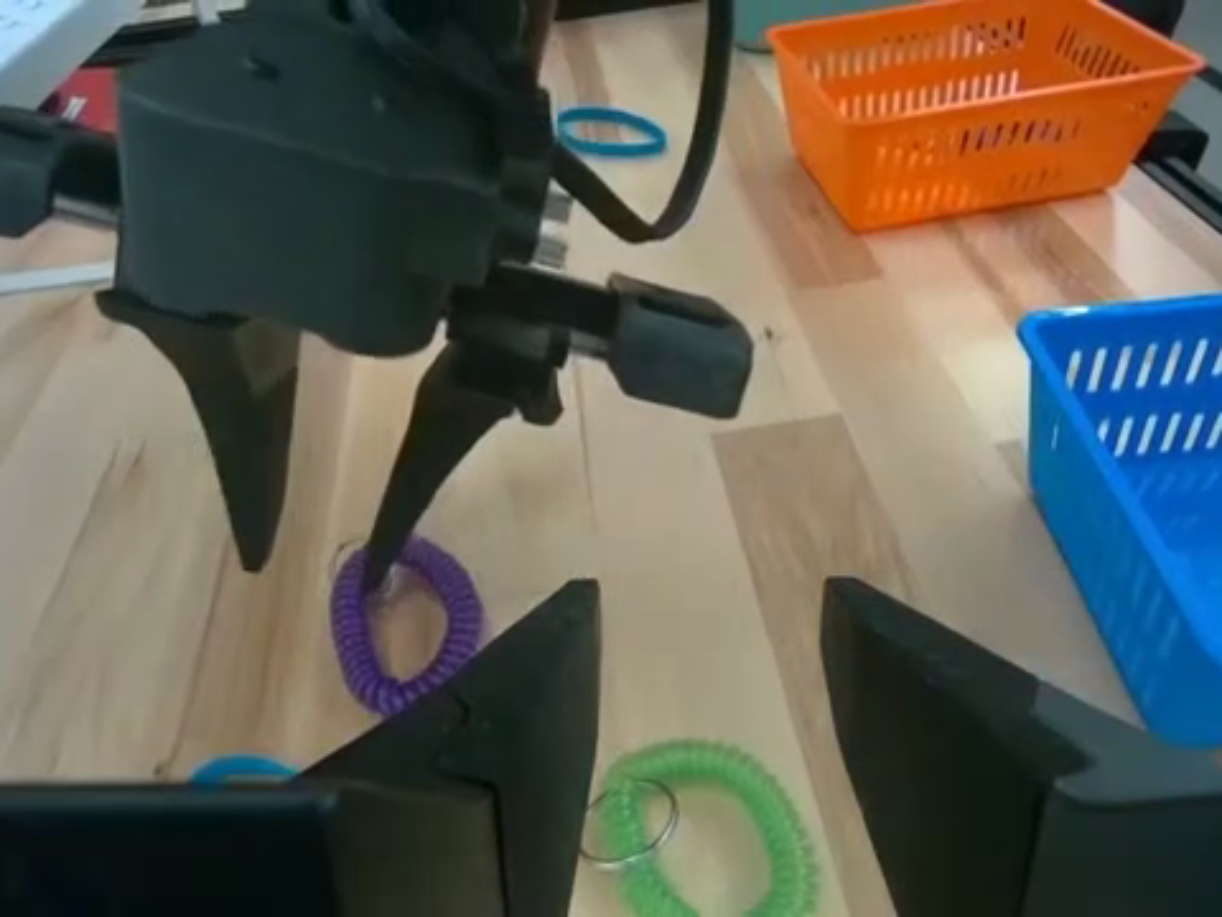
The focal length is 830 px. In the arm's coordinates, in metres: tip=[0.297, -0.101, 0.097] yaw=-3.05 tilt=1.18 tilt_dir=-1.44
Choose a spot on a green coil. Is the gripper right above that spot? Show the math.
Green coil: at (701, 813)
Spot straight below the gripper: (736, 905)
Offset right in the picture ≈ -0.006 m
Offset up in the picture ≈ 0.021 m
Picture right, in the arm's axes = (cos(yaw), sin(yaw)) = (cos(-3.05), sin(-3.05)) = (-0.996, -0.091)
Picture up, in the arm's axes = (-sin(yaw), cos(yaw)) = (0.091, -0.996)
Move = offset right * picture right + offset up * picture up = -0.006 * (-0.996, -0.091) + 0.021 * (0.091, -0.996) = (0.008, -0.020) m
Goal = tip + move = (0.297, -0.101) + (0.008, -0.020) = (0.305, -0.121) m
Length of the move = sqrt(0.008^2 + (-0.020)^2) = 0.022 m
Lined up (within 0.02 m)? 0.022 >= 0.02, so no
